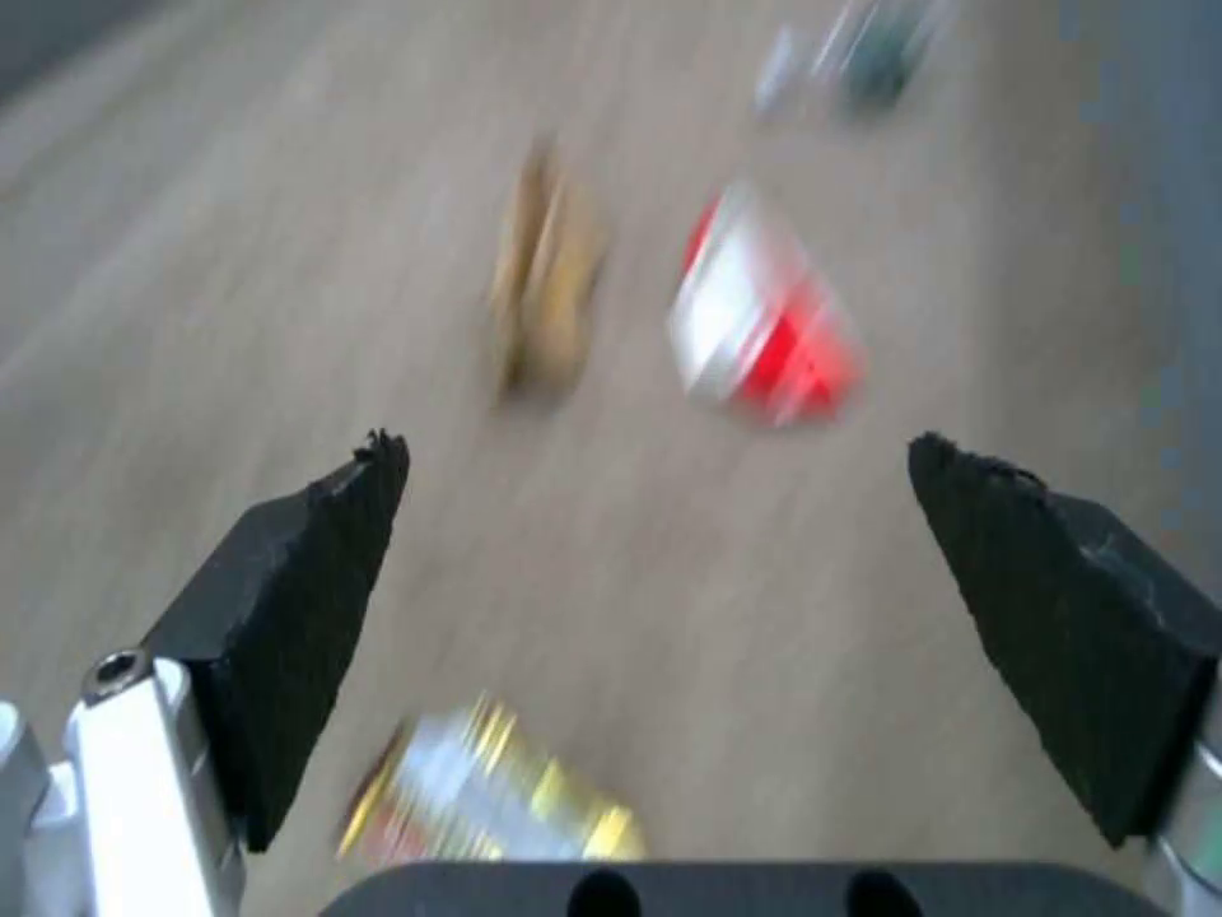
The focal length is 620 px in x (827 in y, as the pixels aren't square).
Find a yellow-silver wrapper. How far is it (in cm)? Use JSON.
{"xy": [497, 803], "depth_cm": 31.9}
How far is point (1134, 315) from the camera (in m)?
0.459
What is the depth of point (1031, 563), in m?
0.093
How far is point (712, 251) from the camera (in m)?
0.474
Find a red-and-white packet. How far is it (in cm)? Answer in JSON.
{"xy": [758, 319], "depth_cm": 43.7}
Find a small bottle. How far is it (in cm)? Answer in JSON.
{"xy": [864, 57], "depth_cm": 59.9}
